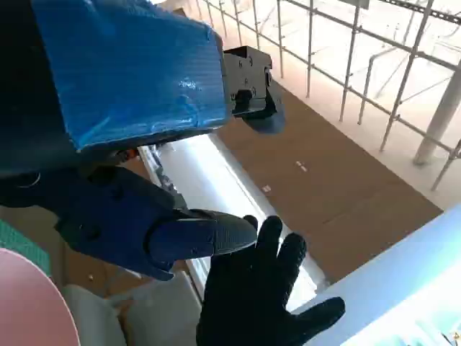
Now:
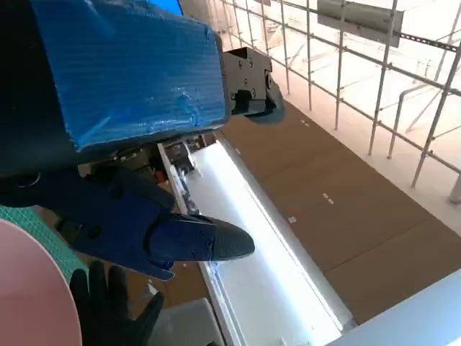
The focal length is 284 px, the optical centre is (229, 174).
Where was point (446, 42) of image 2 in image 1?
[415, 2]
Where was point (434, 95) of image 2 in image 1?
[402, 58]
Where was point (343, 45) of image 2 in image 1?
[314, 7]
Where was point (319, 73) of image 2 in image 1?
[290, 38]
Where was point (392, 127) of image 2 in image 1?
[362, 92]
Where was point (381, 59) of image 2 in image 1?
[351, 22]
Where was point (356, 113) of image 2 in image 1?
[327, 79]
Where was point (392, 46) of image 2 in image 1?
[362, 8]
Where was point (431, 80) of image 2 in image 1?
[400, 43]
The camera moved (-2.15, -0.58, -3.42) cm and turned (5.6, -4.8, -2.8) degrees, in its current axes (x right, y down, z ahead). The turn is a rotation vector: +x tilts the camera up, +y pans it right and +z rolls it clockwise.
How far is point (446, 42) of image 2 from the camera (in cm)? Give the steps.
In image 1: (415, 2)
Lens distortion: small
Corrected for the turn = (415, 2) rotated by (-5.6, 4.8, 2.8) degrees = (448, 39)
Disparity in y = 39 - 42 = -3 px, too small to triangulate
Estimated depth ≈ 220.9 cm
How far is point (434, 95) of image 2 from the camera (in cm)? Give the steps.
In image 1: (402, 58)
Lens distortion: small
Corrected for the turn = (402, 58) rotated by (-5.6, 4.8, 2.8) degrees = (435, 93)
Disparity in y = 93 - 95 = -2 px, too small to triangulate
Estimated depth ≈ 242.9 cm
